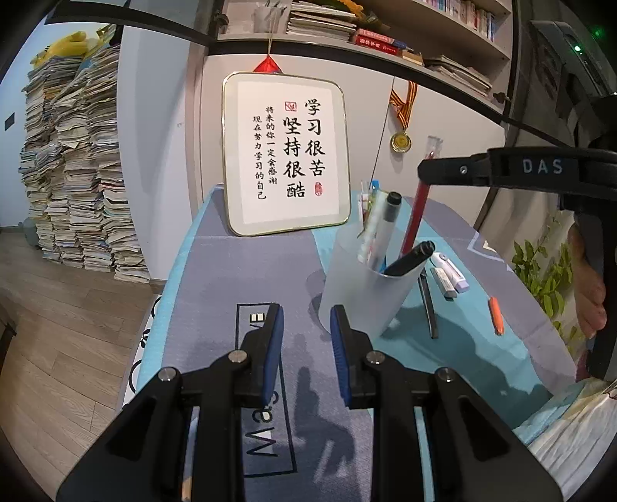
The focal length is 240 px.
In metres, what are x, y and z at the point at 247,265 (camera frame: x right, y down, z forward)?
(-0.073, 0.016, 0.269)

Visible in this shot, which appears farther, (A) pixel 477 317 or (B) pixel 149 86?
(B) pixel 149 86

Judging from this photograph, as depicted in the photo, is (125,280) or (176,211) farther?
(125,280)

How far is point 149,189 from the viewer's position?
0.561m

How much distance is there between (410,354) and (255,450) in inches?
6.43

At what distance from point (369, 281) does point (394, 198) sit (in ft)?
0.204

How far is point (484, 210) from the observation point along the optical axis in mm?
806

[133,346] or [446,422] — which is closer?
[446,422]

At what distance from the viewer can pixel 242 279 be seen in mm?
250

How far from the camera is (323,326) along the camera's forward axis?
0.216m

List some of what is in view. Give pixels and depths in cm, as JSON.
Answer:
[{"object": "frosted cup", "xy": [359, 286], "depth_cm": 16.1}, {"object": "table", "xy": [239, 270], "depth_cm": 26.0}, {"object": "framed sign", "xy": [285, 155], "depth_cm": 31.0}]

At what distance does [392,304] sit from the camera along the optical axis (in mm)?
168

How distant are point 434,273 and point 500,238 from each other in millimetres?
797

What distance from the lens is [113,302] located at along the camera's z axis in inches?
28.14

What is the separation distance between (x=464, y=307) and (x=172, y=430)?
32.7cm

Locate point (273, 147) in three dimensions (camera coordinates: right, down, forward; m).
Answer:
(-0.049, -0.143, 0.301)

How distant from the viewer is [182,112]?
1.474 feet

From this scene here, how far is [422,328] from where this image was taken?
8.99 inches
